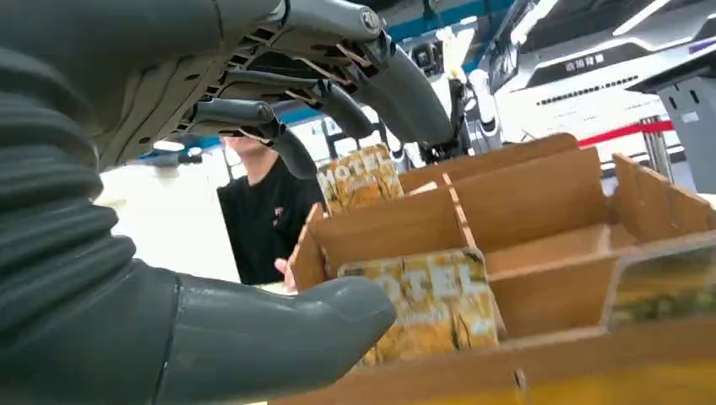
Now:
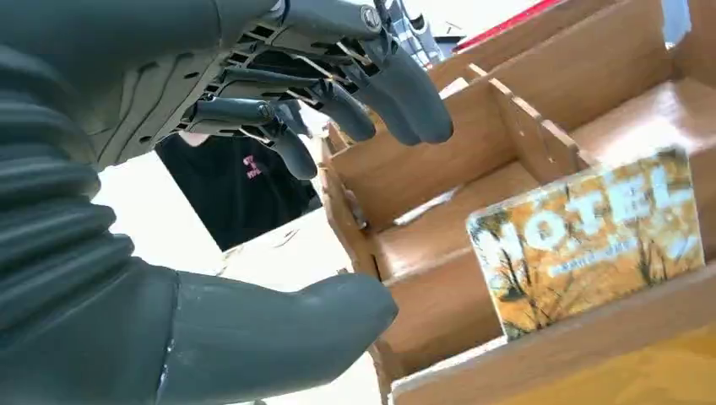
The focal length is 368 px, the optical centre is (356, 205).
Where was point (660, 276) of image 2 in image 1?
[465, 345]
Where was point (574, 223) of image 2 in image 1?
[407, 289]
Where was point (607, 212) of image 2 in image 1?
[429, 287]
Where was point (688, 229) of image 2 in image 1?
[485, 314]
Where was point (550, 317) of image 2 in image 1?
[386, 357]
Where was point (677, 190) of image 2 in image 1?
[476, 283]
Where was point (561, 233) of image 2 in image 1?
[397, 294]
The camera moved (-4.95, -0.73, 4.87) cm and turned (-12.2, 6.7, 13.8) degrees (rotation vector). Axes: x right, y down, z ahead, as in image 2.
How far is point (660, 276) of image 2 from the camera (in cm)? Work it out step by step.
Same point in image 1: (465, 345)
Lens distortion: small
Corrected for the turn = (465, 345) rotated by (12.2, -6.7, -13.8) degrees = (434, 236)
Disparity in x = 434 - 660 = -226 px
Pixels from centre = 434 - 356 = 78 px
Depth = (focal length × move right - pixels from centre × move ahead) / disparity = (368 × (-4.95) - 78 × 4.87) / (-226) = (-1821.6 - 379.86) / (-226) = -2201.46 / (-226) = 9.7 cm
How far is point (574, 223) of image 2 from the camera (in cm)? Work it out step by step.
Same point in image 1: (407, 289)
Lens distortion: small
Corrected for the turn = (407, 289) rotated by (12.2, -6.7, -13.8) degrees = (372, 200)
Disparity in x = 372 - 574 = -202 px
Pixels from centre = 372 - 356 = 16 px
Depth = (focal length × move right - pixels from centre × move ahead) / disparity = (368 × (-4.95) - 16 × 4.87) / (-202) = (-1821.6 - 77.92) / (-202) = -1899.52 / (-202) = 9.4 cm
